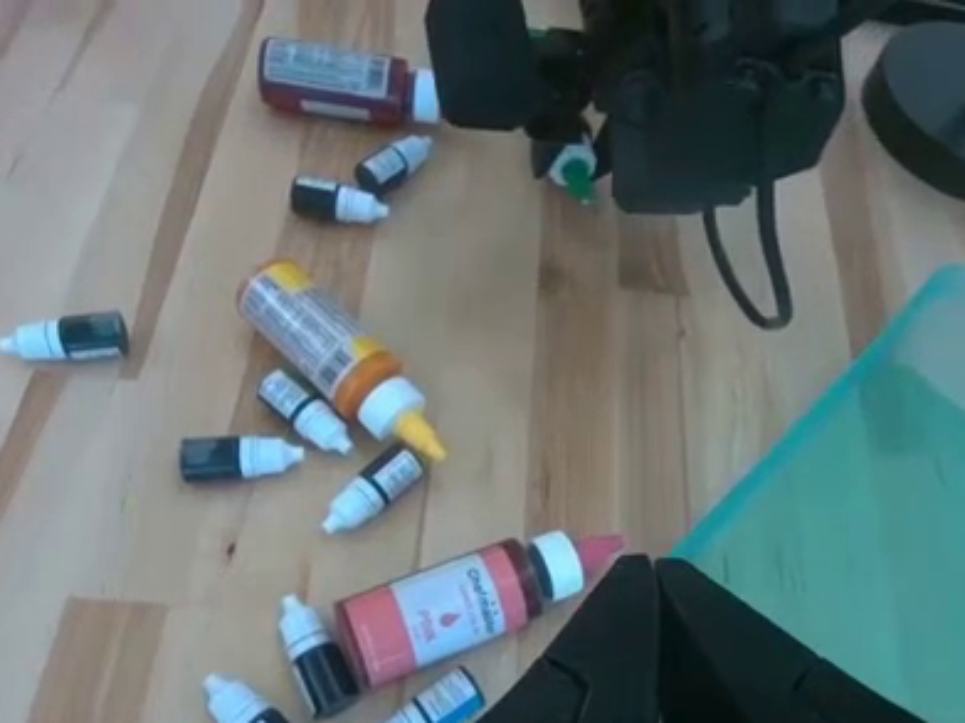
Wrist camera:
Give an estimate of the overall length of the pink-capped red bottle at (438, 613).
Answer:
0.121m
Please tell me how long the orange bottle at (289, 309) is.
Answer:
0.116m
For this image, determine the depth of the white cap at (554, 544).
Answer:
0.328m
For a 0.01m opening, is the orange bottle at (289, 309) narrow enough? Write 1 for yes and 0 for no.
Answer:
0
Is the pink-capped red bottle at (438, 613) or the orange bottle at (289, 309) the nearer one?
Answer:
the pink-capped red bottle
gripper aperture needed for the pink-capped red bottle at (438, 613)?
Answer:
0.034m
